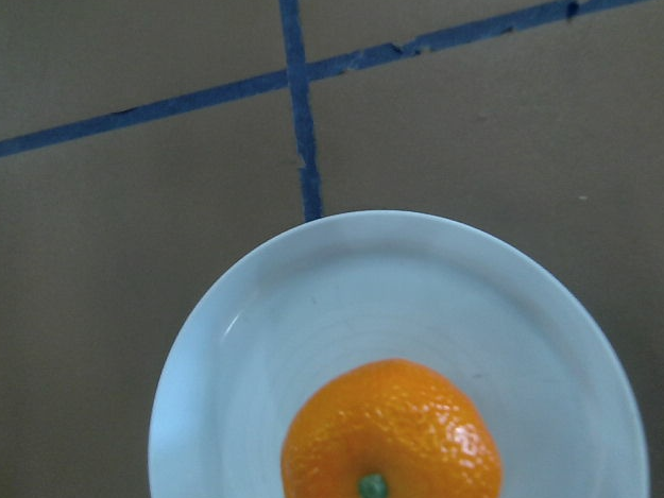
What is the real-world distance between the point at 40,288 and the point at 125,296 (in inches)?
2.03

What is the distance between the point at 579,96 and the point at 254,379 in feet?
0.616

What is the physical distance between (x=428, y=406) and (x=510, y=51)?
0.524ft

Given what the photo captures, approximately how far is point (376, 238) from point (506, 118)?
3.09 inches

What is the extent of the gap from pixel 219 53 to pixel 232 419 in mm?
182

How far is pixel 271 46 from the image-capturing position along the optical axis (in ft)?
0.818

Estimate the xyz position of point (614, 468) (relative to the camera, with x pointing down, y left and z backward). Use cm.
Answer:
(7.9, -10.2, -17.7)

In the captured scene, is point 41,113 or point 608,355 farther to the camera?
point 41,113

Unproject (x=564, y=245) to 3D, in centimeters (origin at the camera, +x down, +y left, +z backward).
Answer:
(-0.1, -9.6, -20.2)

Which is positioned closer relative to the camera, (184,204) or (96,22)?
(184,204)

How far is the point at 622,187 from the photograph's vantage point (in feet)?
0.659

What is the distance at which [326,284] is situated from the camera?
21.7 cm

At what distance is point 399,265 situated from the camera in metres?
0.210

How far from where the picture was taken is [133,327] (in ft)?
0.799

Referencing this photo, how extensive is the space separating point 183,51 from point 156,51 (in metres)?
0.016

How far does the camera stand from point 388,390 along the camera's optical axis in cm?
16.3

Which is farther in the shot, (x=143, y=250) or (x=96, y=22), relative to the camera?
(x=96, y=22)

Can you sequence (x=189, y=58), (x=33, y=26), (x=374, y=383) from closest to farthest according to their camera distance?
1. (x=374, y=383)
2. (x=189, y=58)
3. (x=33, y=26)

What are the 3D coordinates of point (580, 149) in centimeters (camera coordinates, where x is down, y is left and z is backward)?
(-4.2, -10.5, -20.7)

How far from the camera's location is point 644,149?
0.201 metres

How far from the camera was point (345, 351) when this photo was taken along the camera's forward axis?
0.699 ft

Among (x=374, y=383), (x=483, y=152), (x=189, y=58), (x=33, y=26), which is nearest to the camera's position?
(x=374, y=383)

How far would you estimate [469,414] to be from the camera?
0.167 m
